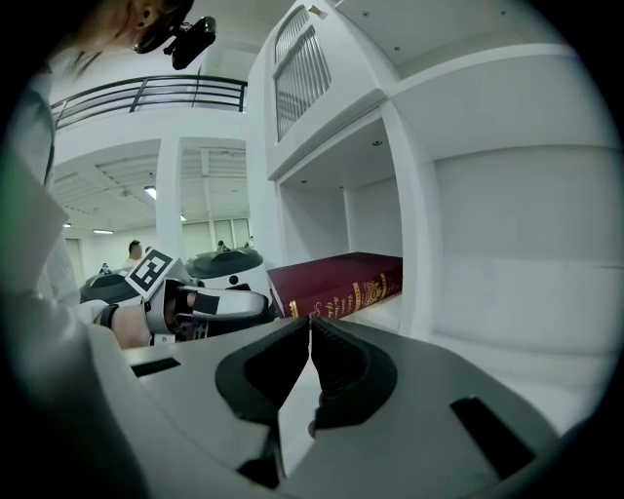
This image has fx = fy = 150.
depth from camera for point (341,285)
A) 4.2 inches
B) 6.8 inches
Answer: B) 6.8 inches
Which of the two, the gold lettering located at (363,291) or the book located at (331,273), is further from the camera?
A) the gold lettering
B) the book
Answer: B) the book
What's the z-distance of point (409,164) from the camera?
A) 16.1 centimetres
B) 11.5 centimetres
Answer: B) 11.5 centimetres
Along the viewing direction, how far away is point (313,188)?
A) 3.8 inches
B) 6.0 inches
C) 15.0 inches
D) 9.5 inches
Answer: C) 15.0 inches
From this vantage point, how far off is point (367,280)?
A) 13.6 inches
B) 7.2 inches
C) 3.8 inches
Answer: B) 7.2 inches
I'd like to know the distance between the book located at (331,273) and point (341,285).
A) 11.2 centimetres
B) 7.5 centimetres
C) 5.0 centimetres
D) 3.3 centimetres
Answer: C) 5.0 centimetres
